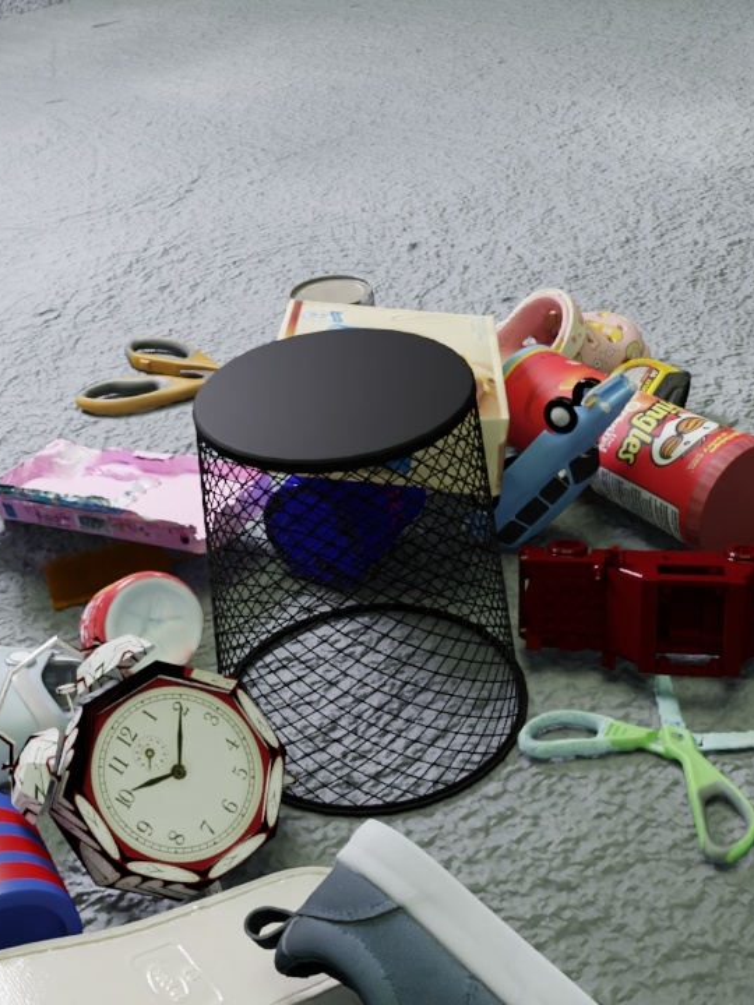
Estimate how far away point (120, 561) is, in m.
0.888
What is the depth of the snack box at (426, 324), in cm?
86.1
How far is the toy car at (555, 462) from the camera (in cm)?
84.4
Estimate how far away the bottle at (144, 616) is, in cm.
75.8
